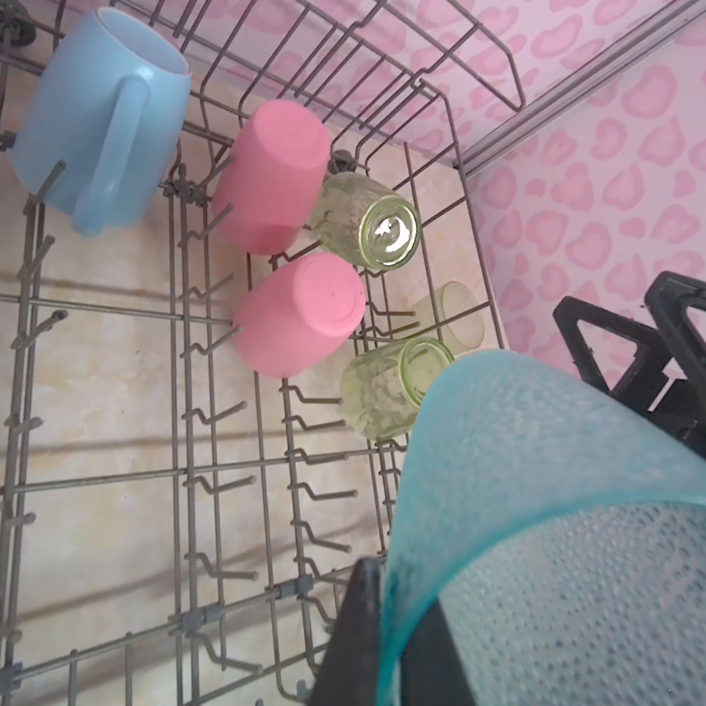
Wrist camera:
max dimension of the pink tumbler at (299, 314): 112 mm
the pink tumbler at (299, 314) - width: 66 mm
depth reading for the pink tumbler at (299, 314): 315 mm
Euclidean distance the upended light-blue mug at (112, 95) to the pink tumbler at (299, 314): 158 mm
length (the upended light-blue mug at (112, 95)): 119 mm
